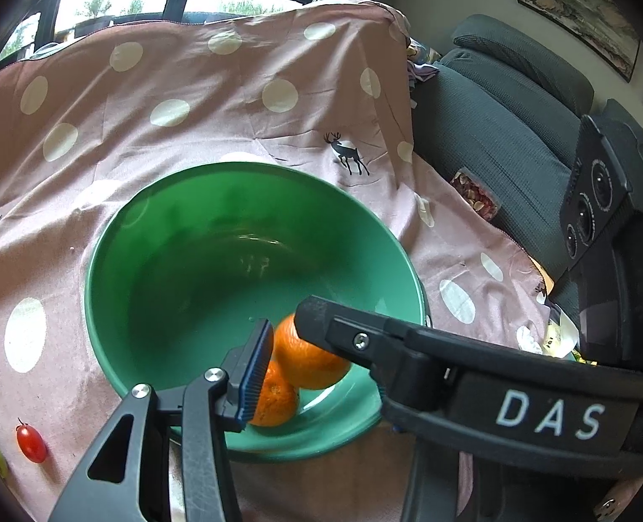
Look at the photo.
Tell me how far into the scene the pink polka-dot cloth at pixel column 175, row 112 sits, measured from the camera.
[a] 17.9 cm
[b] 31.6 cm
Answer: b
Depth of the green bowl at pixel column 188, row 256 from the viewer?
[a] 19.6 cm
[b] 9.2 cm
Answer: a
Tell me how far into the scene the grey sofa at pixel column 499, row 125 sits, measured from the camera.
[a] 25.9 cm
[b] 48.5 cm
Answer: b
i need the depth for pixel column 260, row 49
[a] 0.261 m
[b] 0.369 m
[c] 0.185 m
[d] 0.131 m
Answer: b
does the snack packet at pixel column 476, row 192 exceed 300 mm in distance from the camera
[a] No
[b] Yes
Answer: b
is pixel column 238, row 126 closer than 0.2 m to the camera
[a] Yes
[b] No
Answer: b
